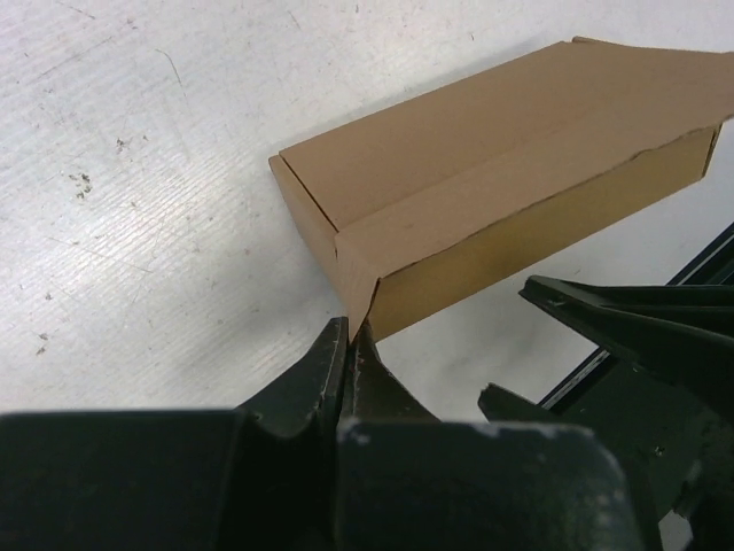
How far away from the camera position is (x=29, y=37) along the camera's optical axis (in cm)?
20.2

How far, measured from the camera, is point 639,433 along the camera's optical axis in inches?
13.06

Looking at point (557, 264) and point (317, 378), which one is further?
point (557, 264)

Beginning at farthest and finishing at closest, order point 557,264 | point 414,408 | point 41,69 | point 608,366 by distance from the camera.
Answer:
point 608,366, point 557,264, point 41,69, point 414,408

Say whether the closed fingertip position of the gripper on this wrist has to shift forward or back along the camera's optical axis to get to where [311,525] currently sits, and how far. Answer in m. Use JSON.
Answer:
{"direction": "back", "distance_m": 0.082}

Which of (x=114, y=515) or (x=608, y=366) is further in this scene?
(x=608, y=366)

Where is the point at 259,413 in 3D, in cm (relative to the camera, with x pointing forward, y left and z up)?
(7.5, 1.8, -2.2)

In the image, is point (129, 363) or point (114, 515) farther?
point (129, 363)

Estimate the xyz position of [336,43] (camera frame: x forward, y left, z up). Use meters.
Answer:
(0.243, 0.015, 0.129)

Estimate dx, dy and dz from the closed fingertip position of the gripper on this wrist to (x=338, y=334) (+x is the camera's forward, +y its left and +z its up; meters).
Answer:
(-0.021, 0.002, 0.002)

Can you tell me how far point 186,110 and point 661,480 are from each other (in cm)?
41.4

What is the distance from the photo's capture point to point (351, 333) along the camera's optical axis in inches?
5.19

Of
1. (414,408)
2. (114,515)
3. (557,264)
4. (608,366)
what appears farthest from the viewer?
(608,366)

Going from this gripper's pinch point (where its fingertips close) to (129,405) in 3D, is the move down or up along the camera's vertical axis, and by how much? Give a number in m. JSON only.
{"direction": "down", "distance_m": 0.047}

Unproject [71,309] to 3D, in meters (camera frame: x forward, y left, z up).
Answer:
(0.217, 0.142, -0.014)

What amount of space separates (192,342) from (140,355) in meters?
0.025

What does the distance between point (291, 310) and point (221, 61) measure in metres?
0.133

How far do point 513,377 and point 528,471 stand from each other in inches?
11.16

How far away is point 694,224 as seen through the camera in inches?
13.08

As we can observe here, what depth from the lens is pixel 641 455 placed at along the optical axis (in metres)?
0.334

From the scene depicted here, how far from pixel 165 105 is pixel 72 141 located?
0.046m

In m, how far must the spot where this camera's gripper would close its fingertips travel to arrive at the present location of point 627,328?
0.101

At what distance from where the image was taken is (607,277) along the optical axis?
312 millimetres

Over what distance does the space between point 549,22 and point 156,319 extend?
0.293 m

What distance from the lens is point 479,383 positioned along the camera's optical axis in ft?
0.947

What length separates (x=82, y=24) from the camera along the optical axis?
20.8 cm

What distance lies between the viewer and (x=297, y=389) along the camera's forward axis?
0.089 meters
